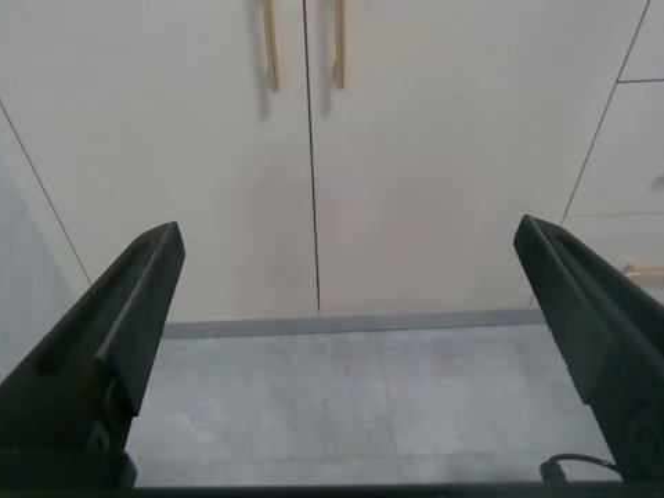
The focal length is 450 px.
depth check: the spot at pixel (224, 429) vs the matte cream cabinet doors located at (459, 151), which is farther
the spot at pixel (224, 429)
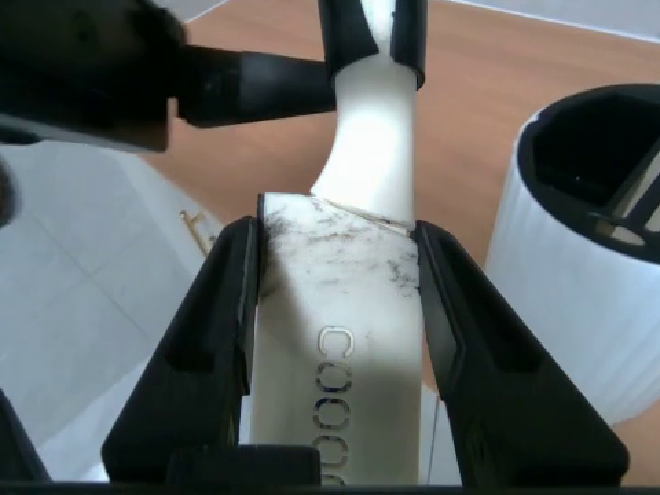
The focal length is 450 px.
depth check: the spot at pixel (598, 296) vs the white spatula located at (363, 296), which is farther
the spot at pixel (598, 296)
